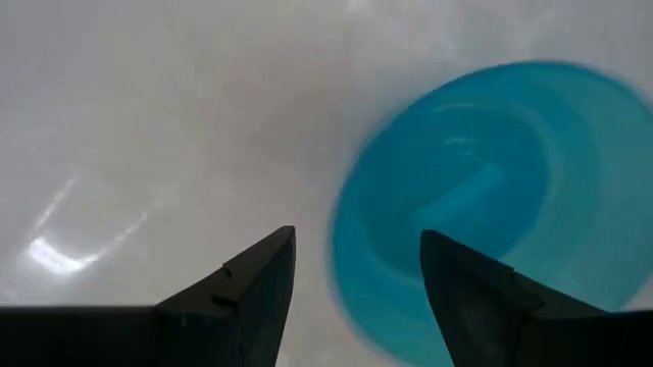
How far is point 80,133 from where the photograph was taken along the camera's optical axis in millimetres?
122

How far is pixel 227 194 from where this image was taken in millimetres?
129

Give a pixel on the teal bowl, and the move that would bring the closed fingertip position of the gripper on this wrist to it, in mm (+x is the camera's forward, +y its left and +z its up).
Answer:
(490, 194), offset (23, -55, 15)

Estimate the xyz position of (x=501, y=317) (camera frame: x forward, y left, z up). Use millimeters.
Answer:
(65, -34, -26)

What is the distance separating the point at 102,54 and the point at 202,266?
86 millimetres

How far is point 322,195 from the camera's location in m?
0.131

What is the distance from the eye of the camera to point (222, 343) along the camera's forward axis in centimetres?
5.1

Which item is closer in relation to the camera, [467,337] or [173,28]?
[467,337]

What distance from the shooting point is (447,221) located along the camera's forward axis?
0.444 ft

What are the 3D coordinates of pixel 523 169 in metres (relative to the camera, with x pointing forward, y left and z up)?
(0.129, -0.077, 0.006)

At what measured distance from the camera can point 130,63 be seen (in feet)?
0.371

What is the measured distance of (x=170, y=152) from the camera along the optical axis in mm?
126

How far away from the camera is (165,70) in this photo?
0.114m

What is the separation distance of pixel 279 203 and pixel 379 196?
0.040 m

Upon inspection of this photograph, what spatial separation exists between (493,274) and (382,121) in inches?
2.69

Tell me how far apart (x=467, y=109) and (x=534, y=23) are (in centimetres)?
3.4

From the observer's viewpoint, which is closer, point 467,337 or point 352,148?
point 467,337
